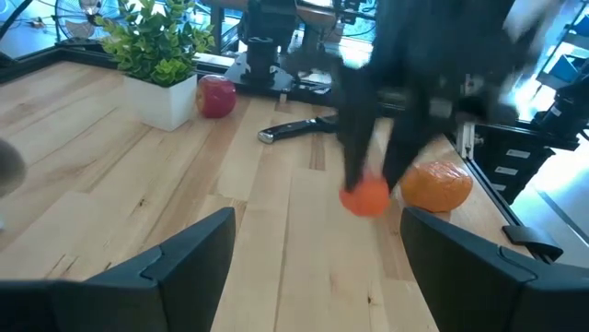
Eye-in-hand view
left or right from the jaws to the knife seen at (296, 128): left
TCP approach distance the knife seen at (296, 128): 0.352 meters
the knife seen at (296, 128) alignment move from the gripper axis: left: 0.011 meters and down: 0.042 meters
